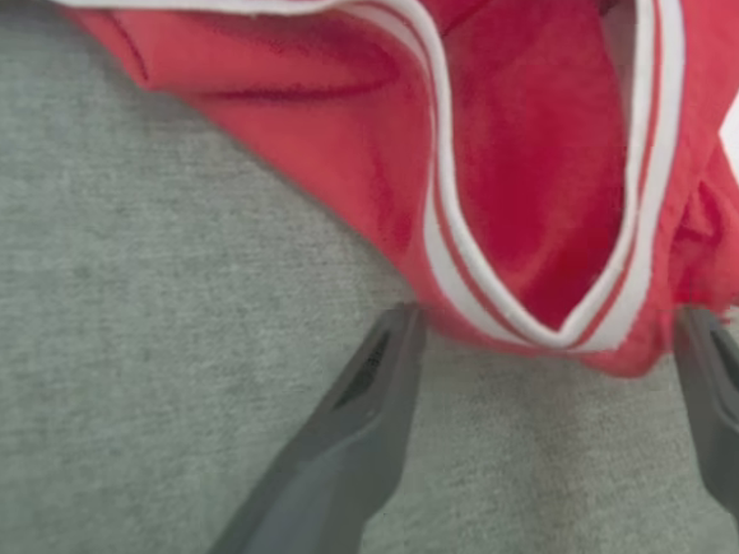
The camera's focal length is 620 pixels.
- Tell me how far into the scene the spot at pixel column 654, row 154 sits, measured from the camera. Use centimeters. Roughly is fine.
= 9
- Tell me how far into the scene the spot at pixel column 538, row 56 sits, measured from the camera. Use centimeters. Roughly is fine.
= 13
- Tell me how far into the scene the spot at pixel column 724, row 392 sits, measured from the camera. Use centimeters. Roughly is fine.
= 8
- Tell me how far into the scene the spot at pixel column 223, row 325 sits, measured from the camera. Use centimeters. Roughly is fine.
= 12
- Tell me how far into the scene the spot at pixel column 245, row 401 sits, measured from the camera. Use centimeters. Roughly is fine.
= 11
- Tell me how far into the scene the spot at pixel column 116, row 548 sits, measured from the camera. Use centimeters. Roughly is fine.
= 10
